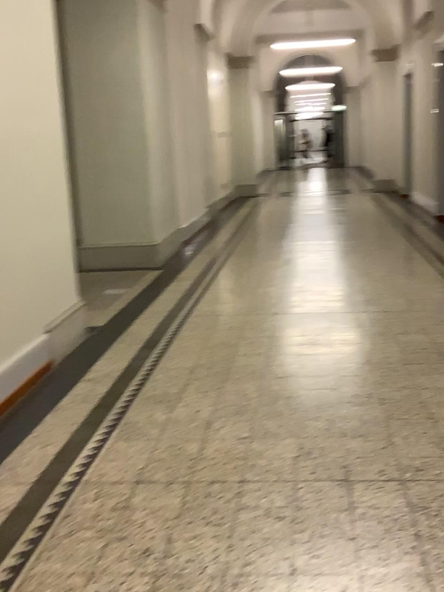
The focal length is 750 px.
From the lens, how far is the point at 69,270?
5.05 m

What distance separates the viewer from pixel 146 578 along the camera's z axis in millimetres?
2319

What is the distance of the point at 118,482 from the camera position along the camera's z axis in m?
2.95

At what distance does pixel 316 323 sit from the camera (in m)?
4.97

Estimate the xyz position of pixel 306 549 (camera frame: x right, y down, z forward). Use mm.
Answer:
(265, 791, 2404)

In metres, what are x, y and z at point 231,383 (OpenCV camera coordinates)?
(0.05, 0.46, 3.96)

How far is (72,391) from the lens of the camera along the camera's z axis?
3.97 m

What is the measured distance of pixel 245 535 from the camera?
98.9 inches

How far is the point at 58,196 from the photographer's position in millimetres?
4832

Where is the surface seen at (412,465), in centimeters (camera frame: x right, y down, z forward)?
(74, 65, 292)

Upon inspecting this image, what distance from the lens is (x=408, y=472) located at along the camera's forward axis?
287 centimetres

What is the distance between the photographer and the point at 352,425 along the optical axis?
333cm
